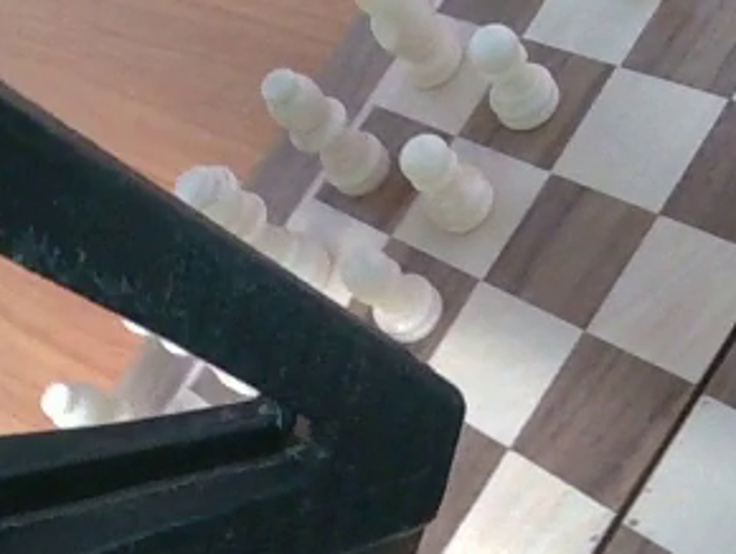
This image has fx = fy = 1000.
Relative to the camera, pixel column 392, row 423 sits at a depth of 0.094 m.
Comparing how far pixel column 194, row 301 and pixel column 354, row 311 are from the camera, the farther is pixel column 354, row 311.
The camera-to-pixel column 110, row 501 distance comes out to 0.089 m.
